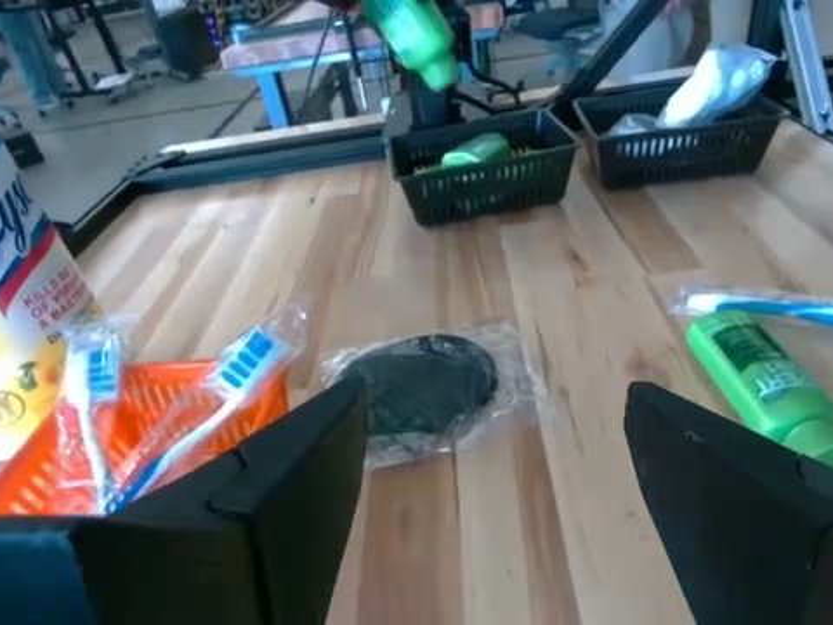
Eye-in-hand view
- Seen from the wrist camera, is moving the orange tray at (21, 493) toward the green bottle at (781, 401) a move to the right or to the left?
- Right.
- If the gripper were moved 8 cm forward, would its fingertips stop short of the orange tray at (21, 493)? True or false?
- True.
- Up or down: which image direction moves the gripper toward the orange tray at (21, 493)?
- Down.
